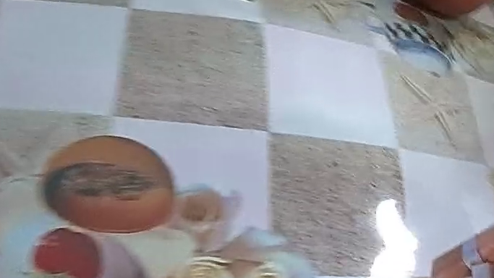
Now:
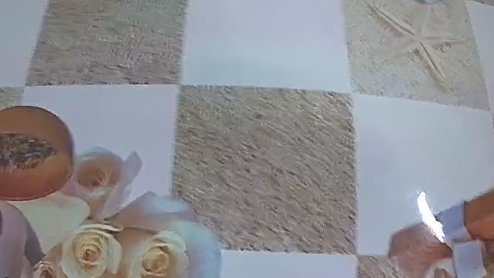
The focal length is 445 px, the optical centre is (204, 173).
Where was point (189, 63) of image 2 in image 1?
[274, 113]
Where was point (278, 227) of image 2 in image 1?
[356, 256]
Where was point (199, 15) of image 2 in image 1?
[275, 69]
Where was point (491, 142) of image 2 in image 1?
[489, 190]
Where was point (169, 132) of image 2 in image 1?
[264, 174]
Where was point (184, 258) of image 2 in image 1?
out of view
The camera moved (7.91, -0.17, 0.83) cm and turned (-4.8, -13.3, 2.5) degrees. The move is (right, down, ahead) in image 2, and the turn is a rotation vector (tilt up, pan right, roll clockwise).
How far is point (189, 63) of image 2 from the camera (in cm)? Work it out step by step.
Match in image 1: (274, 113)
Lens distortion: small
With the camera's turn undone = (274, 113) rotated by (4.8, 13.3, -2.5) degrees = (384, 63)
Shift in x = 384 − 189 = 195 px
Pixels from centre = 384 − 204 = 180 px
Depth = (focal length × move right − pixels from centre × move ahead) / shift = (445 × 7.91 − 180 × 0.83) / 195 = (3519.95 − 149.4) / 195 = 3370.55 / 195 = 17.3 cm
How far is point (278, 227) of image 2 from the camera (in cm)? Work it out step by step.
Match in image 1: (356, 256)
Lens distortion: too large to triangulate
Depth by eye ≈ 15.2 cm
